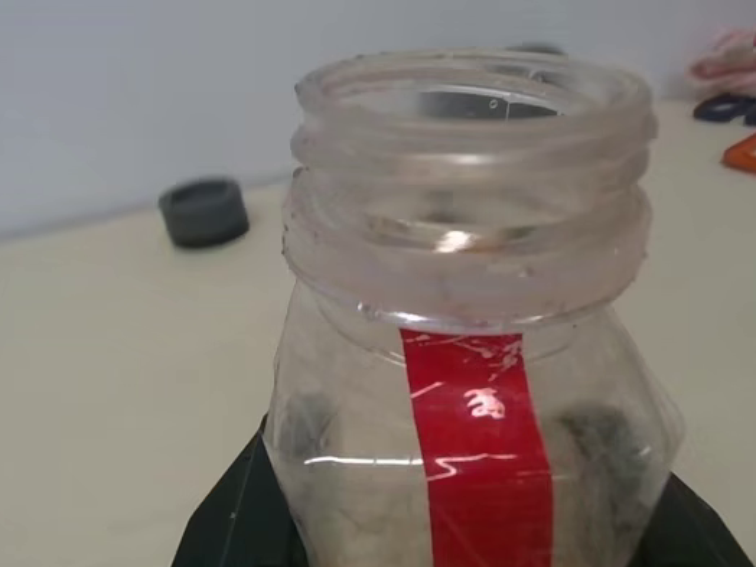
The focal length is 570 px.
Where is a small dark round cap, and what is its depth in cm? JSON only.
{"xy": [202, 209], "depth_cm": 41.1}
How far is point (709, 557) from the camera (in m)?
0.063
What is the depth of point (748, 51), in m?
0.502
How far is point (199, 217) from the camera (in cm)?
41.1
